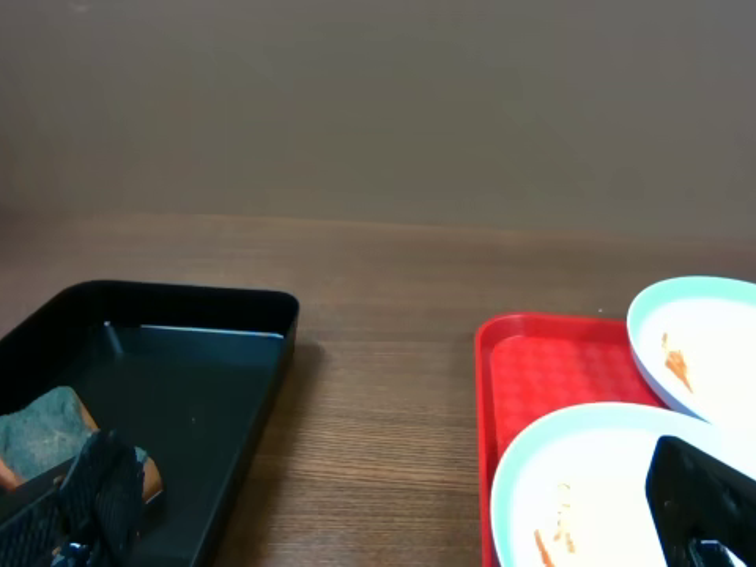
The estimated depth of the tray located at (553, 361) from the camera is 39 cm.
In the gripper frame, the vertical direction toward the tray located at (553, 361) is down.
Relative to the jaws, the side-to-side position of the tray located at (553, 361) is 12 cm right.
